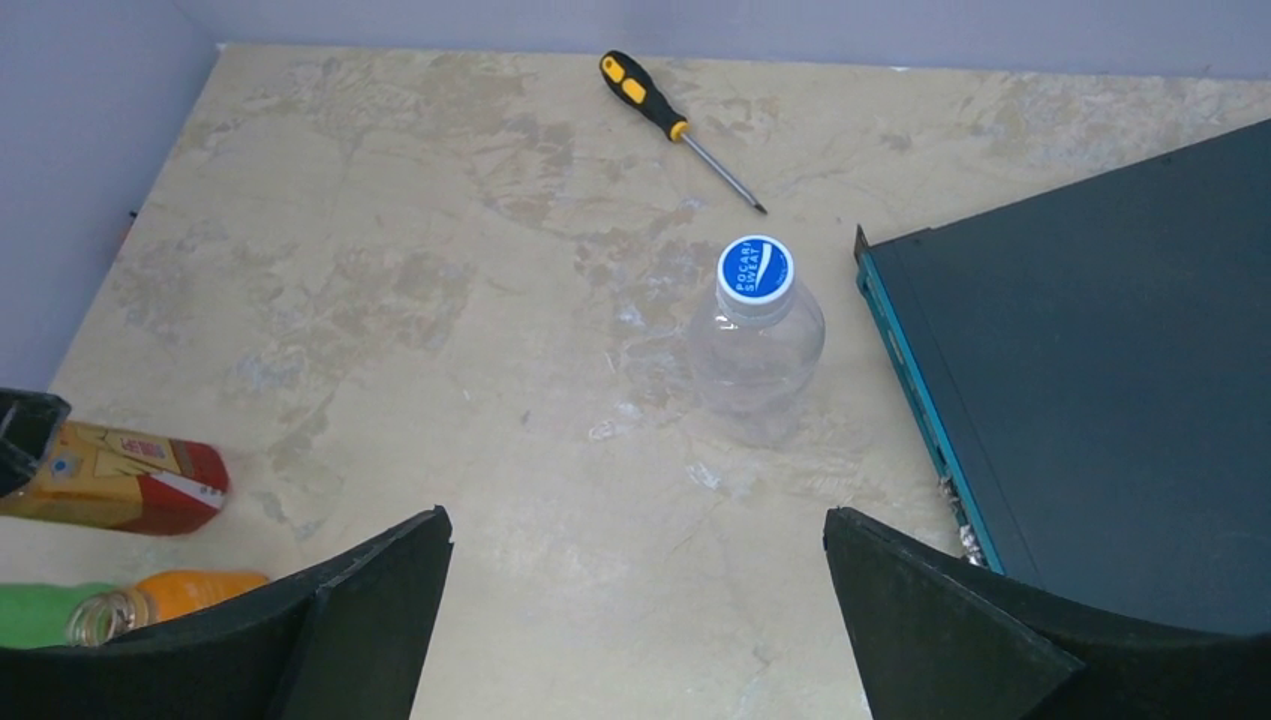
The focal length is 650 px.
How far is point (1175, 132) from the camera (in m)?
0.442
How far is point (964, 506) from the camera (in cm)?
36.3
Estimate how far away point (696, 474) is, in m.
0.441
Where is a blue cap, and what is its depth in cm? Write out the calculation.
Pixel: (756, 263)
Opposite edges: (717, 270), (793, 270)
Span in the image = 793 - 717 = 76 px
Real span ~ 2.9 cm
Depth = focal length * real span / span in the image = 650 * 2.9 / 76 = 24.8 cm
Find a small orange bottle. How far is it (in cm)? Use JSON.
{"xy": [174, 593], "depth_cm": 40.5}
